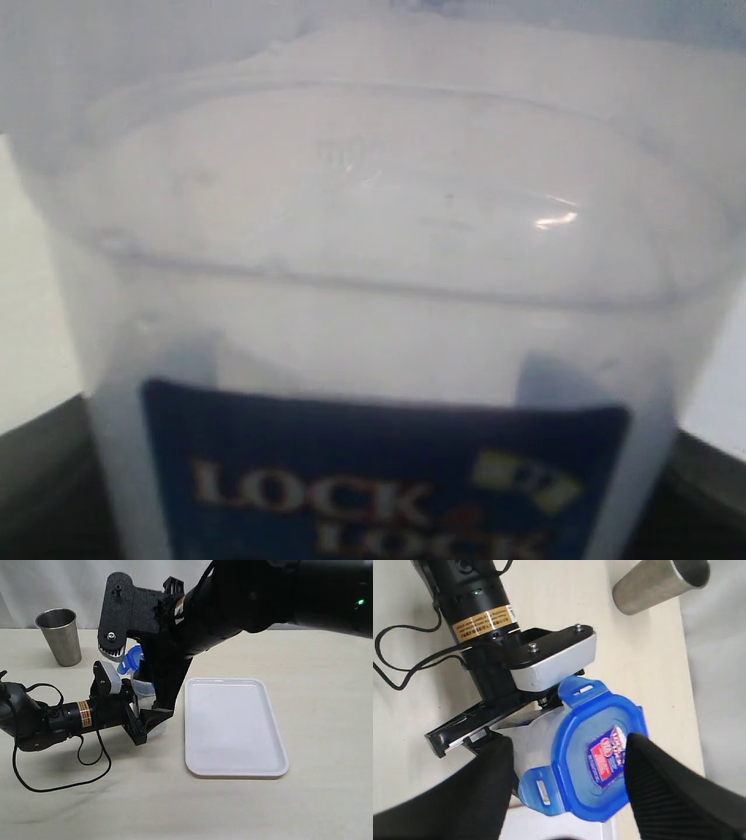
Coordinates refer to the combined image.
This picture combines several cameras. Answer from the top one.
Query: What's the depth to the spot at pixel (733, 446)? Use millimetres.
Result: Approximately 192 millimetres
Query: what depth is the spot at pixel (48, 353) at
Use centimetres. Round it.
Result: Approximately 22 centimetres
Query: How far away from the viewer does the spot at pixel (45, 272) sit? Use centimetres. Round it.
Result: Approximately 26 centimetres
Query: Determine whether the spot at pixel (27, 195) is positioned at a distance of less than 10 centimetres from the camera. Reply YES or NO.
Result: NO
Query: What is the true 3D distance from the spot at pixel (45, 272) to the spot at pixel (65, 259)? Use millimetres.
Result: Approximately 10 millimetres
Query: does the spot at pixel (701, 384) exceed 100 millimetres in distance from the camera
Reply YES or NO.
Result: YES
